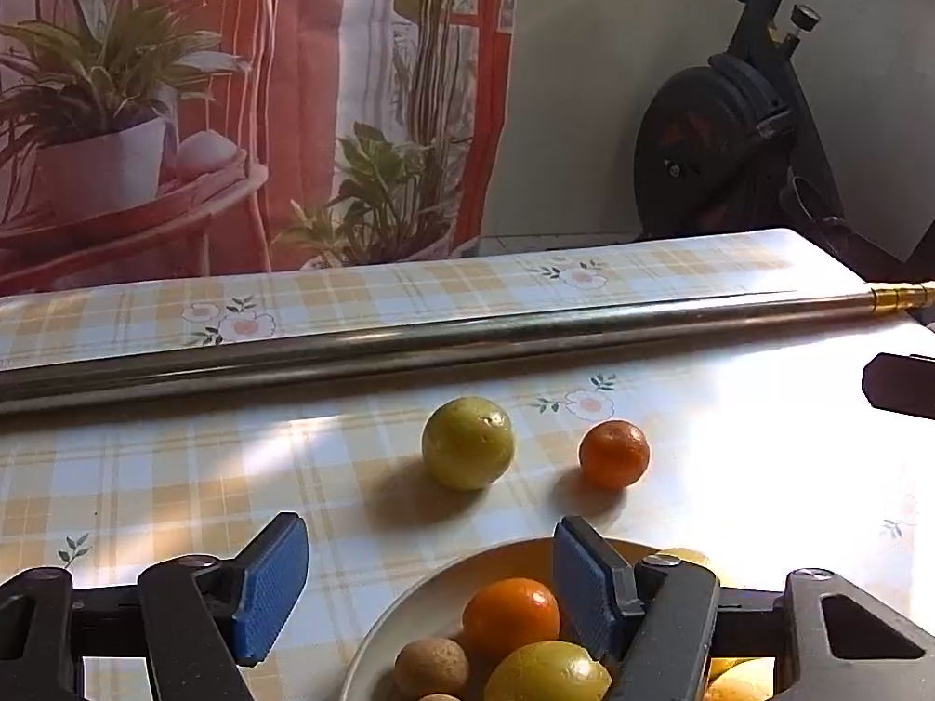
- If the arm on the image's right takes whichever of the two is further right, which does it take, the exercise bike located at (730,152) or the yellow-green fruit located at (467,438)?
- The exercise bike.
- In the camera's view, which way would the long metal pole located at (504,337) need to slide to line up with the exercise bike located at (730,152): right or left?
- Right.
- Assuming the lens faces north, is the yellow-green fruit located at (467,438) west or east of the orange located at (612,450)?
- West.
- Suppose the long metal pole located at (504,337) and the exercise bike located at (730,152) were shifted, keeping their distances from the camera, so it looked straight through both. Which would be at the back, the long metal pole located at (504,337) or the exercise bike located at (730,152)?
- The exercise bike.
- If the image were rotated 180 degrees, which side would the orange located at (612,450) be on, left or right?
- Left.
